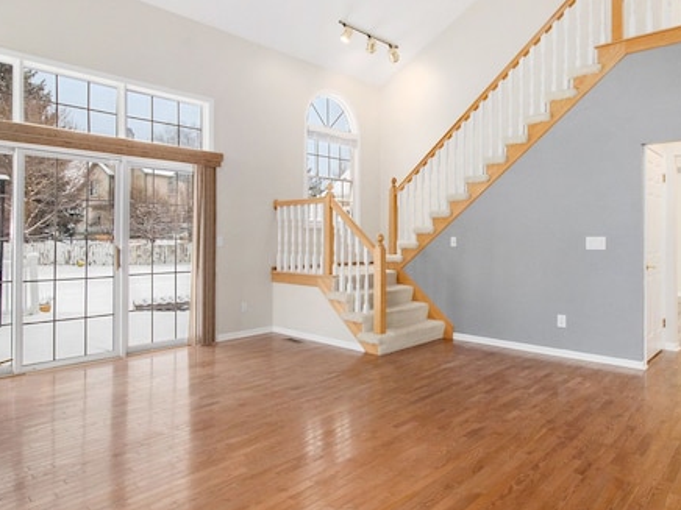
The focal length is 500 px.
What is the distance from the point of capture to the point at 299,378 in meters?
4.48

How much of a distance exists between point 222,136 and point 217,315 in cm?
216

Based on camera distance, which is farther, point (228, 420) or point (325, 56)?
point (325, 56)

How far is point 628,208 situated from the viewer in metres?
4.84

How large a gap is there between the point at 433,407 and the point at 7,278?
3.86 meters

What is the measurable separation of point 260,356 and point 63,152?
2774 mm

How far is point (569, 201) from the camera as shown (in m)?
5.23

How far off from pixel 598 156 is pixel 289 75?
403 cm

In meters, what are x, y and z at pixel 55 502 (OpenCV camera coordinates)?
(-1.33, 1.16, 2.35)

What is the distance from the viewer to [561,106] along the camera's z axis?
5.22 meters

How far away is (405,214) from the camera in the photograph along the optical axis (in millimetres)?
6842

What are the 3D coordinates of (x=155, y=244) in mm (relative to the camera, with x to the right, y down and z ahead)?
(-2046, -121, 5563)

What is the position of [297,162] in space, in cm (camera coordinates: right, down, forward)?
(-59, -128, 697)

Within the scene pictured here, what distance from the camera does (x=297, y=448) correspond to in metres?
2.97

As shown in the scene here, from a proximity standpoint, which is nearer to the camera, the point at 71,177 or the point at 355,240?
the point at 71,177

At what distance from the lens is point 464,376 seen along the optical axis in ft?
14.9

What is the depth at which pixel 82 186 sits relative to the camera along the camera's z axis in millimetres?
4995

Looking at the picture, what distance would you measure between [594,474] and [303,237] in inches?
176

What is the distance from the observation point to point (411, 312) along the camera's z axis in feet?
19.9

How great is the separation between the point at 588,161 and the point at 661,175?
0.92m

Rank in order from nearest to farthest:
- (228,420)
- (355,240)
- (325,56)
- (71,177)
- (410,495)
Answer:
(410,495)
(228,420)
(71,177)
(355,240)
(325,56)

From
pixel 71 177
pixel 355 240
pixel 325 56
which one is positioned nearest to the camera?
pixel 71 177
